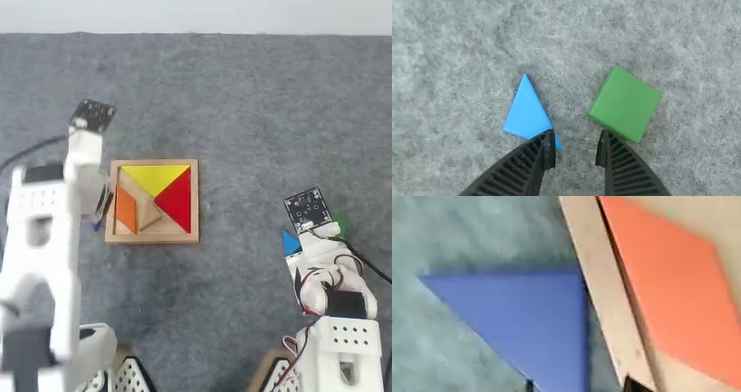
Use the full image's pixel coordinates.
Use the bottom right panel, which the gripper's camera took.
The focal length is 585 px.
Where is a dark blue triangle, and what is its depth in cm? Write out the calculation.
Location: (528, 332)
Edge pixels: (500, 356), (580, 270)
Size in the image = sqrt((580 - 500)^2 + (356 - 270)^2) = 117 px
Actual size ≈ 3.6 cm
Distance from the camera = focal length * actual size / size in the image = 585 * 3.6 / 117 = 18.0 cm
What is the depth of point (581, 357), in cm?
17.3
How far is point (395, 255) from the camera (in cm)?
17.6
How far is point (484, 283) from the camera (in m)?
0.17
